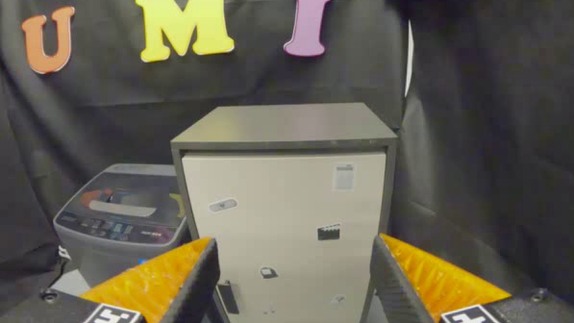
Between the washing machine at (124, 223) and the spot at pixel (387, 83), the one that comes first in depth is the washing machine at (124, 223).
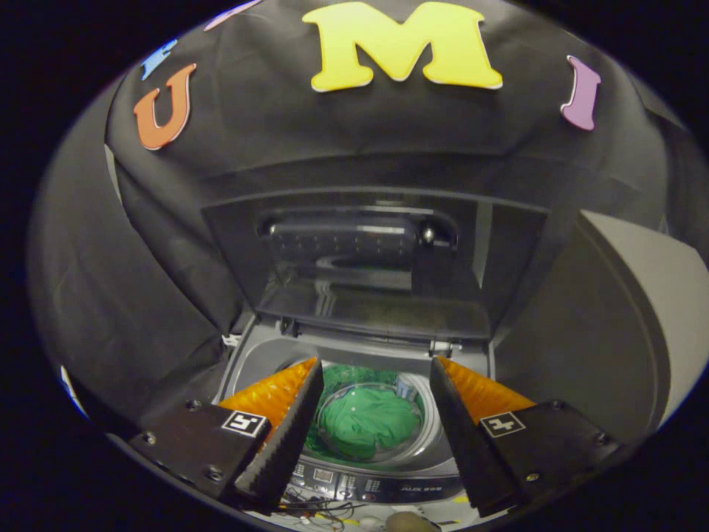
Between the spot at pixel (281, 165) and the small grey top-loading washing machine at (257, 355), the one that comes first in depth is the small grey top-loading washing machine at (257, 355).
